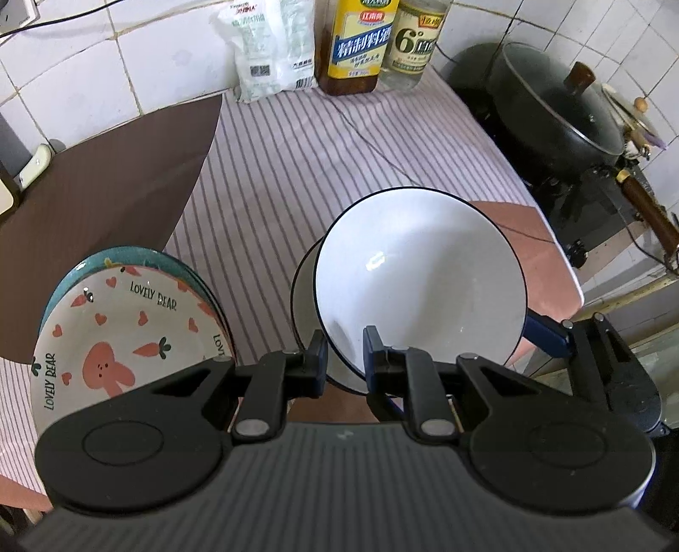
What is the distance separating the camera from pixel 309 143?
0.34 m

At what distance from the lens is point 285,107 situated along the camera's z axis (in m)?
0.36

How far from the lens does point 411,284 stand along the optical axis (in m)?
0.19

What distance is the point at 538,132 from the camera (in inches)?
13.46

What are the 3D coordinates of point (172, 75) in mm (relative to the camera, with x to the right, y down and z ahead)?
(-216, -237, 308)

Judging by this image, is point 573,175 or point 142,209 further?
point 573,175

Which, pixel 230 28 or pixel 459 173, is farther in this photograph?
pixel 459 173

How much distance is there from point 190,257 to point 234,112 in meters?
0.20

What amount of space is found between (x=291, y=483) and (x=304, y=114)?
0.39m

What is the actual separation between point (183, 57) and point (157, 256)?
260 mm

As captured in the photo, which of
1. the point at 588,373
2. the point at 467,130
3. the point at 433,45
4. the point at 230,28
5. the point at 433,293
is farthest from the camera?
the point at 467,130

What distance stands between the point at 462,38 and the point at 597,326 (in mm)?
502

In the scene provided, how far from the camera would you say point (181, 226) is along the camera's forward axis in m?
0.28

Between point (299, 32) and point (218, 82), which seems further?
point (218, 82)

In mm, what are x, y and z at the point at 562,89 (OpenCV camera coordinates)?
(320, -252, 327)

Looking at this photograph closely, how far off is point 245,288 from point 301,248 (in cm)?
6.4

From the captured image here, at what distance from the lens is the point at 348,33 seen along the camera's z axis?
0.949ft

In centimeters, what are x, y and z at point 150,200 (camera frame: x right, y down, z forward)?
(-20.1, -6.5, 28.6)

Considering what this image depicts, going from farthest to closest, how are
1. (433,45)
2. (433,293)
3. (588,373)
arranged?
(433,45), (433,293), (588,373)

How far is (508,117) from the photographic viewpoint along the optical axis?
37.3 cm

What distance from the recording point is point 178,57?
0.29 m

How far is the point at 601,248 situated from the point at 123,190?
897 millimetres

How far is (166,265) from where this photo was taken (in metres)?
0.22
